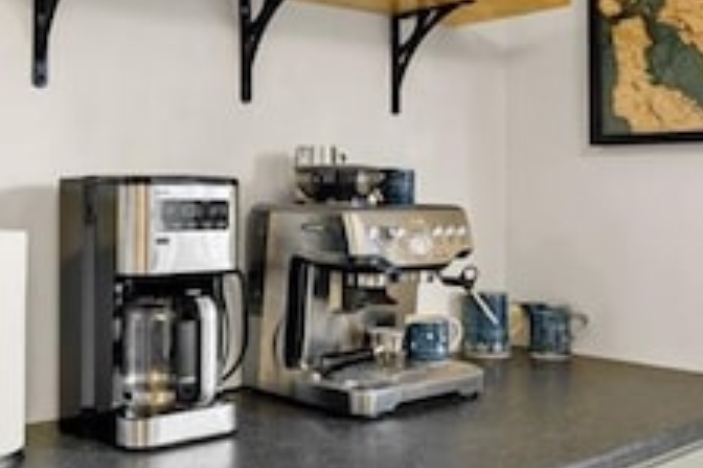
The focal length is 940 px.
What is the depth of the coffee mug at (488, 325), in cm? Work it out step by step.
Edges: (484, 291), (484, 358)
Physical size: about 14.6 cm
Size in pixels = 358 - 291 = 67 px
Distance from the camera = focal length * physical size / size in pixels = 940 * 14.6 / 67 = 204.8 cm
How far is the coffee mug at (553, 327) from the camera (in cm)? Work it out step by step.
Edges: (525, 322), (587, 322)
Physical size: about 13.4 cm
Size in pixels = 587 - 525 = 62 px
Distance from the camera = focal length * physical size / size in pixels = 940 * 13.4 / 62 = 203.2 cm
